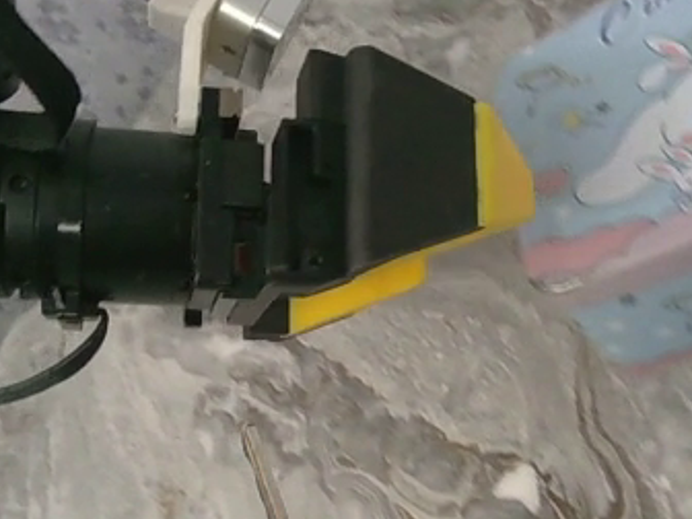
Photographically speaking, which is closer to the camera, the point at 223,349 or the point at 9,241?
the point at 9,241

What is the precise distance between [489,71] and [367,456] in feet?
0.79

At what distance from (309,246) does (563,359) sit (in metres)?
0.18

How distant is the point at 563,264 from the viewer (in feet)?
0.93

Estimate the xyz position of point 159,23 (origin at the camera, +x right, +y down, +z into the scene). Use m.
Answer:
(-0.066, -0.083, 0.286)

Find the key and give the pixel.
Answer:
(272, 507)

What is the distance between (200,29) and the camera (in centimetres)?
25.2

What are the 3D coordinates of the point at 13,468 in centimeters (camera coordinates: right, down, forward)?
(-24.6, 15.5, 57.5)

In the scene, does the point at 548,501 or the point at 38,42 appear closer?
the point at 38,42

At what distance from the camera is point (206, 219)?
0.21 meters

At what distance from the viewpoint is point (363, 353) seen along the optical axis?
1.394 ft

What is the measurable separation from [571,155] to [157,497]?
305 mm

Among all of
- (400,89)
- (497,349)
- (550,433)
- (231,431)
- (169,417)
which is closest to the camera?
(400,89)

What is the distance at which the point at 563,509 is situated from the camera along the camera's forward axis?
31.4 cm

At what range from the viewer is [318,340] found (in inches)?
17.76

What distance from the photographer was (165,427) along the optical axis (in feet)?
1.62

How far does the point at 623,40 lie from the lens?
1.062ft

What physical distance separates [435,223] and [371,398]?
8.42 inches
